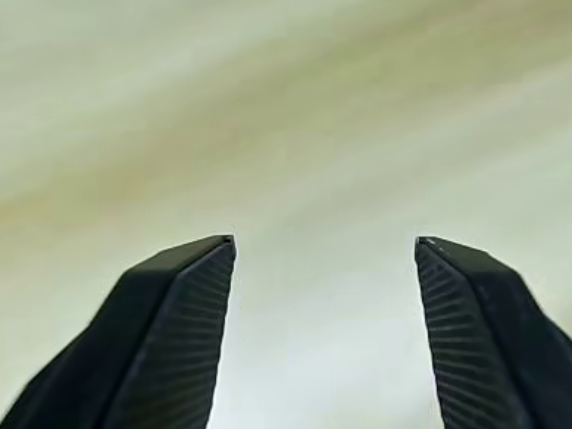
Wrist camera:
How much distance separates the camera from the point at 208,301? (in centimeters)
about 8.4 centimeters
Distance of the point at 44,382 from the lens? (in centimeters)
about 6.1 centimeters
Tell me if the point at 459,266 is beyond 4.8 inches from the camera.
nope
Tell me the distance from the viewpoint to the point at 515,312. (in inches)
about 2.4 inches
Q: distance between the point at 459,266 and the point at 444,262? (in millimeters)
about 5 millimeters
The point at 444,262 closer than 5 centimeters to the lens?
nope
